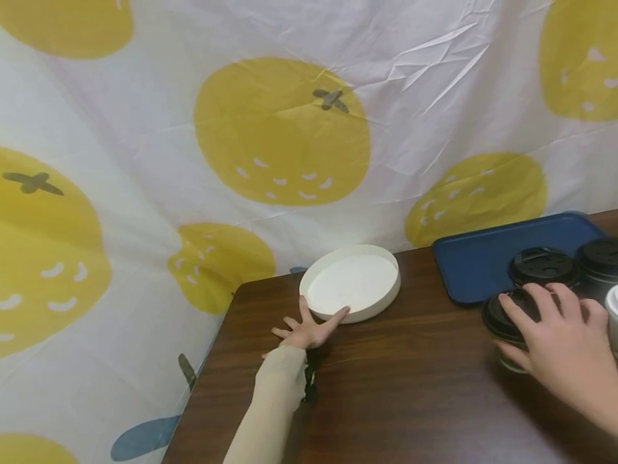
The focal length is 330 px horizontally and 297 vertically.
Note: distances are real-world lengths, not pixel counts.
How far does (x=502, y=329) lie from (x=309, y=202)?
42.7 cm

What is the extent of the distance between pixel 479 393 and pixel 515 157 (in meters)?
0.47

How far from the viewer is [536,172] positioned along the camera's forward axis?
0.64 m

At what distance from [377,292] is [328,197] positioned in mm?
231

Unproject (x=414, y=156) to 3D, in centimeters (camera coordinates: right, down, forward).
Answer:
(19.4, -15.2, 59.9)

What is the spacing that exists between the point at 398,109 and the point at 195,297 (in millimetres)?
588

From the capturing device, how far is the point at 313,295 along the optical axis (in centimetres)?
70.0

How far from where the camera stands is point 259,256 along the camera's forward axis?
812 millimetres

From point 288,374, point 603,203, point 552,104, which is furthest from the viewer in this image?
point 603,203

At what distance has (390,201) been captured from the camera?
67.5 cm

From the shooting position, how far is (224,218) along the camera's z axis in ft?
2.43

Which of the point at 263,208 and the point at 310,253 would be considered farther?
the point at 310,253

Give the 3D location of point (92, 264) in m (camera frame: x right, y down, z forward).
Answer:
(-0.337, 0.055, 0.529)

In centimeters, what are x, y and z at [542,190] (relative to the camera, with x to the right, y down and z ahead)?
(47.8, -9.3, 66.2)

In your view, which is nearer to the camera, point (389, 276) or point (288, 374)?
point (288, 374)

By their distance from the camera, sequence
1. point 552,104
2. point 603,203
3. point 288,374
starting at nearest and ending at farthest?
point 288,374 → point 552,104 → point 603,203

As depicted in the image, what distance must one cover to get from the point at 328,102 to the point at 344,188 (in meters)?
0.18

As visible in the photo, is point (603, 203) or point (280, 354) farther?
point (603, 203)

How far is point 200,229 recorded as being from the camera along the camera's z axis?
738 mm

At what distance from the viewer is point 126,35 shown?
527 mm

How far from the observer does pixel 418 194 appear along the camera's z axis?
2.156ft

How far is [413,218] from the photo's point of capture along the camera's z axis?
27.85 inches

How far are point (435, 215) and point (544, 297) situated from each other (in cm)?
34.0
